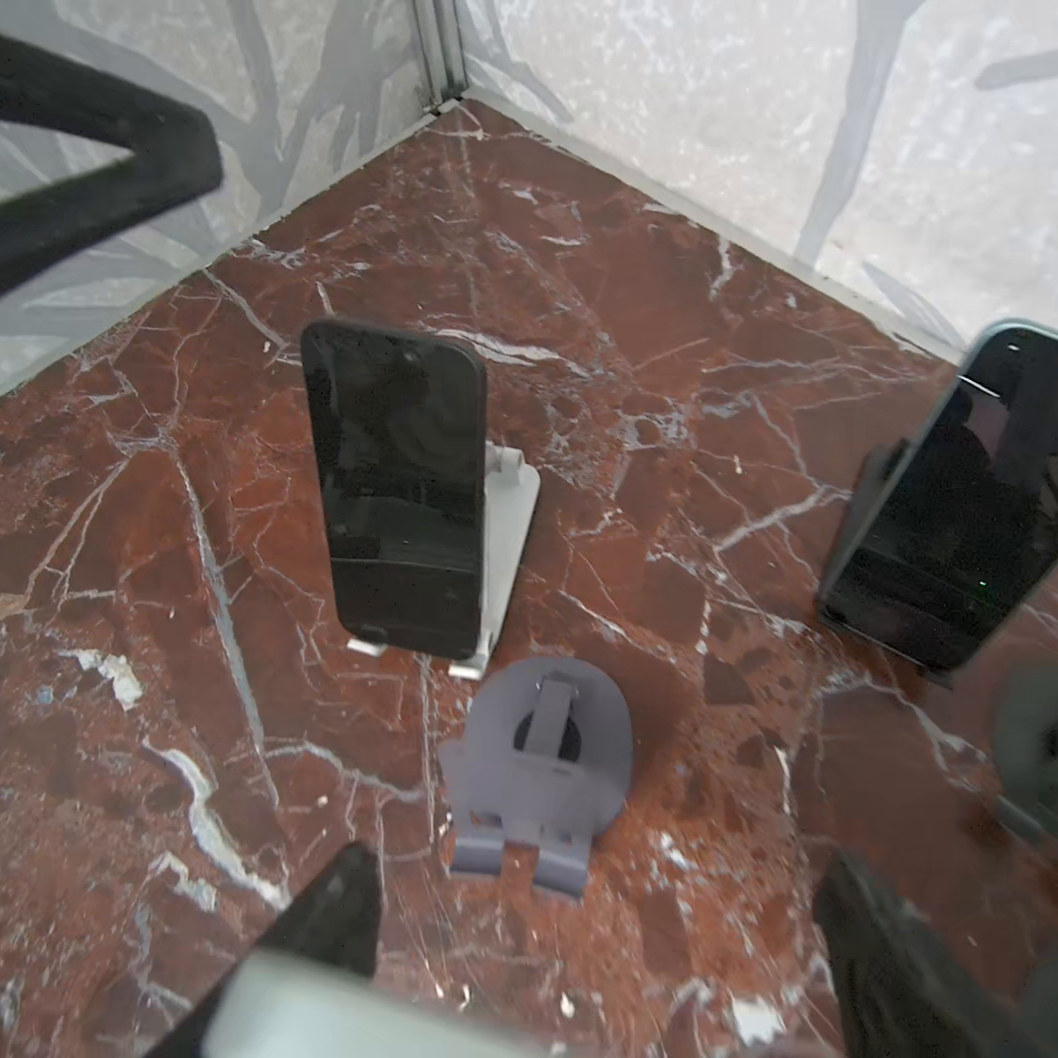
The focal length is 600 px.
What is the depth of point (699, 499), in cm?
35.6
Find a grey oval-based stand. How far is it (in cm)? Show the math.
Position in the image: (576, 769)
Edges: (440, 748), (627, 790)
Size in pixels = √((627 − 440)² + (790 − 748)²) = 192 px
Real size ≈ 9.2 cm
Distance = focal length × real size / size in pixels = 600 × 9.2 / 192 = 28.8 cm
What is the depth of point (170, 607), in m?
0.326
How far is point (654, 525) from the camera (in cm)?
34.8
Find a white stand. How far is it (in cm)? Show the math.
Position in the image: (511, 479)
Edges: (477, 679), (515, 449)
Size in pixels = √((515 − 477)² + (679 − 449)²) = 233 px
Real size ≈ 12.2 cm
Distance = focal length × real size / size in pixels = 600 × 12.2 / 233 = 31.4 cm
